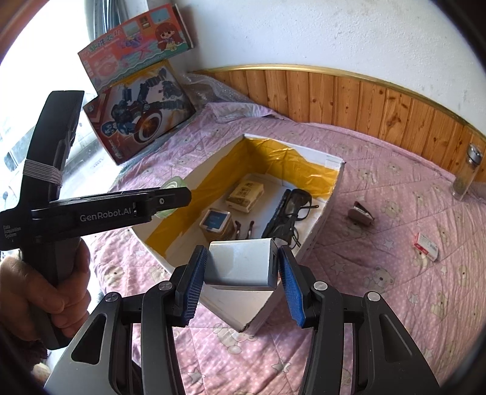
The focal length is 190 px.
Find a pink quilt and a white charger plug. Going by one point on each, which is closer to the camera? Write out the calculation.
Pink quilt: pixel (245, 362), depth ≈ 19.7 cm
White charger plug: pixel (242, 265), depth ≈ 10.5 cm
Compare the depths: 10.5 < 19.7
Answer: white charger plug
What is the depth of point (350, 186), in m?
0.400
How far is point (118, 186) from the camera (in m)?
0.556
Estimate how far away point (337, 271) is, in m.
0.274
